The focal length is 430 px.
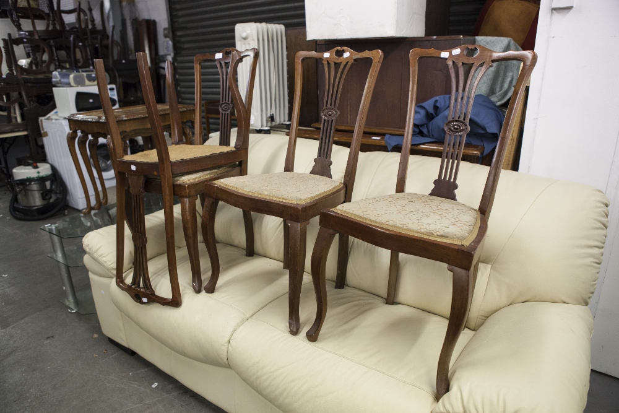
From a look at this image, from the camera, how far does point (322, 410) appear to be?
3.83 feet

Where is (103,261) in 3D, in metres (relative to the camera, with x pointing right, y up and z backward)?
(-0.90, -0.24, -1.85)

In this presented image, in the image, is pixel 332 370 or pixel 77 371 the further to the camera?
pixel 77 371

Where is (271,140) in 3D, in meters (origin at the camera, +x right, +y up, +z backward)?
(-0.19, 0.33, -2.15)

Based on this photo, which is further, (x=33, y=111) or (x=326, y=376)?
(x=33, y=111)

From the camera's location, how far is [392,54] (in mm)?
2229

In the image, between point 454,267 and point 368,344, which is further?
point 368,344

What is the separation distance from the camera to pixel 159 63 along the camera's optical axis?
498 centimetres

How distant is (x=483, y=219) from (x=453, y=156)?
27cm

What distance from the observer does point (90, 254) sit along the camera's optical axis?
1.92 m

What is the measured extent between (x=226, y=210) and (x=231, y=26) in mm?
2942

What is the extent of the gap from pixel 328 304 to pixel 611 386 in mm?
1255

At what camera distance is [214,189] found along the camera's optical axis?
1548mm

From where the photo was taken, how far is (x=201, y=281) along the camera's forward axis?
167 centimetres

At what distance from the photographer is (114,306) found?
194 centimetres

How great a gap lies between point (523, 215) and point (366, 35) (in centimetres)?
125

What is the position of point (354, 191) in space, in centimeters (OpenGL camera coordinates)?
(19, 6, -173)

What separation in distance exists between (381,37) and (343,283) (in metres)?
1.25

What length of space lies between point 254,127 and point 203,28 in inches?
80.2

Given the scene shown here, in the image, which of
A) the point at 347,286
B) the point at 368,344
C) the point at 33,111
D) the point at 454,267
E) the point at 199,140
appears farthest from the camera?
the point at 33,111

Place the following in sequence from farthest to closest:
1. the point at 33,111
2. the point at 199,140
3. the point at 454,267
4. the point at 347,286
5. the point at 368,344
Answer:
the point at 33,111 → the point at 199,140 → the point at 347,286 → the point at 368,344 → the point at 454,267

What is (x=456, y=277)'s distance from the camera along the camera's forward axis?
104 centimetres

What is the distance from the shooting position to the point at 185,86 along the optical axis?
496cm
